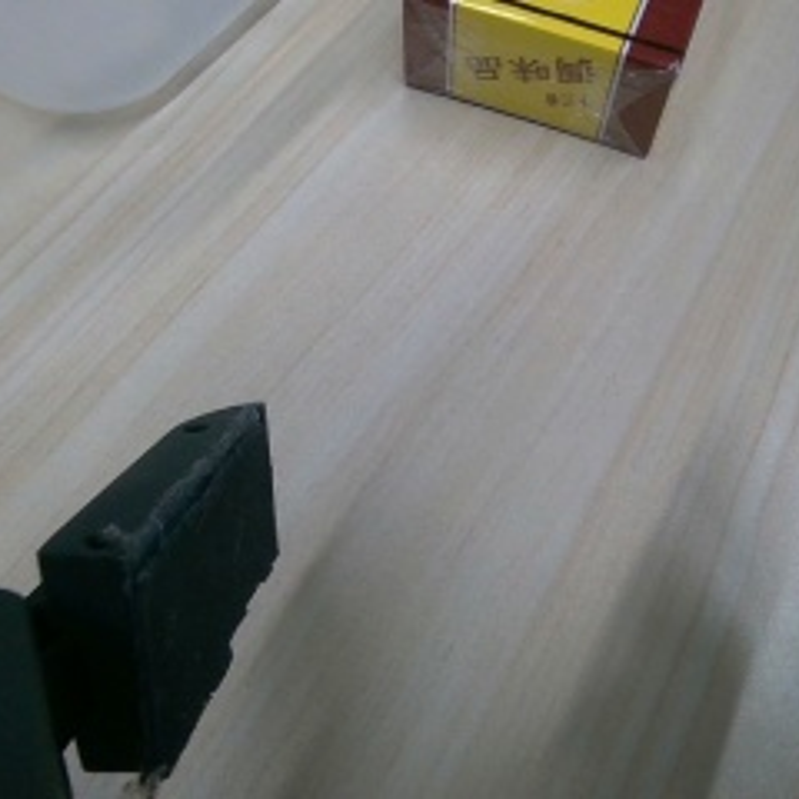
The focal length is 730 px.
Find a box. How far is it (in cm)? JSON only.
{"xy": [567, 61], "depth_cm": 14.9}
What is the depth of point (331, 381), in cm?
13.2
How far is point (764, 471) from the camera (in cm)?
13.0
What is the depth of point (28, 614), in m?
0.06
